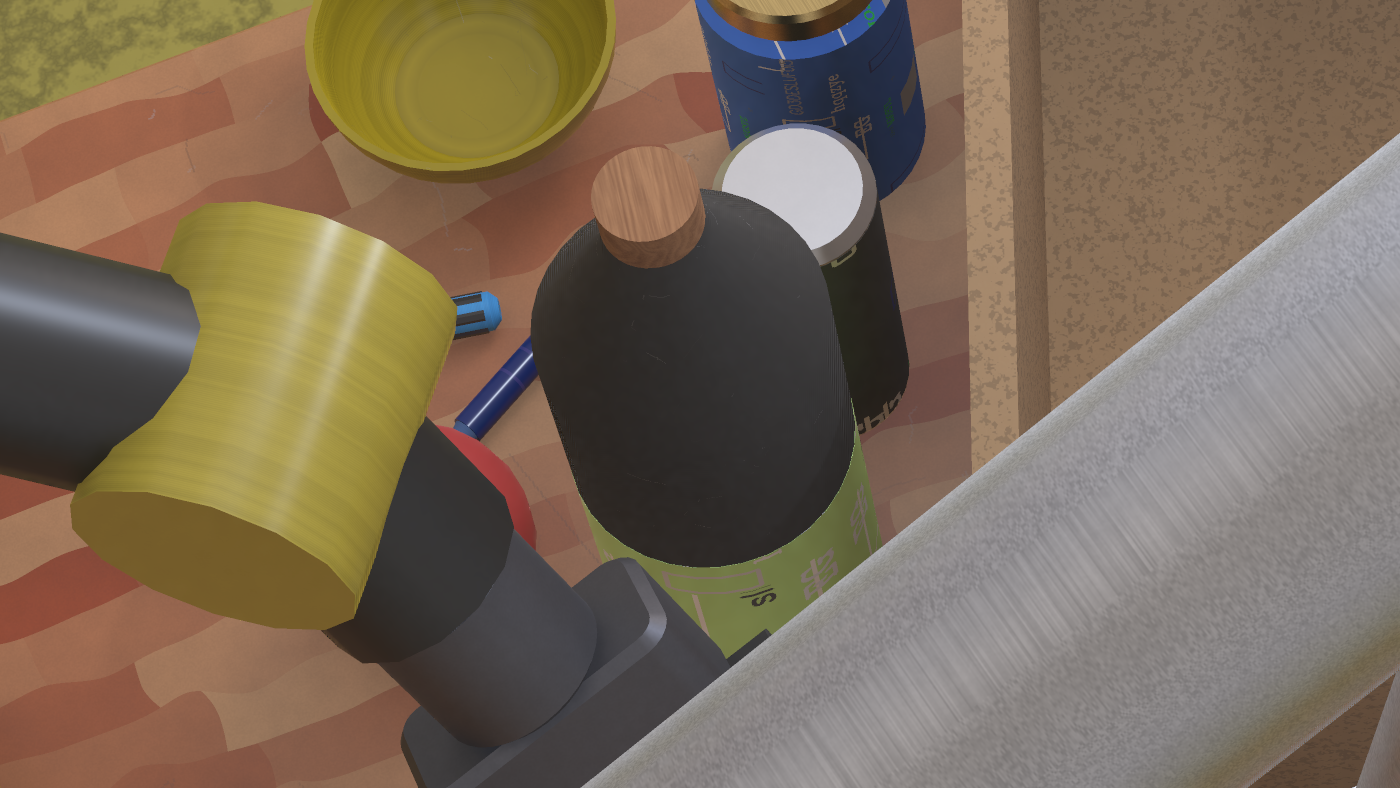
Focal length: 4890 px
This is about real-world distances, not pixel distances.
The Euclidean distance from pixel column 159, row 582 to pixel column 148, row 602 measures 0.38 metres.
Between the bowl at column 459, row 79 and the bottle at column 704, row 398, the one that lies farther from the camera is the bowl.
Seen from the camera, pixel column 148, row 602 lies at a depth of 1.66 metres.
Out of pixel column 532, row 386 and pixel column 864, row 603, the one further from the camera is pixel column 532, row 386.
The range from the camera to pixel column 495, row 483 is 1.60 metres.
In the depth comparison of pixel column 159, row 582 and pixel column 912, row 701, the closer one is pixel column 912, row 701.
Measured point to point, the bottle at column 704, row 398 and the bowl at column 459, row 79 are 0.37 metres apart.
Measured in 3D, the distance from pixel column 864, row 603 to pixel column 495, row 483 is 0.66 metres.
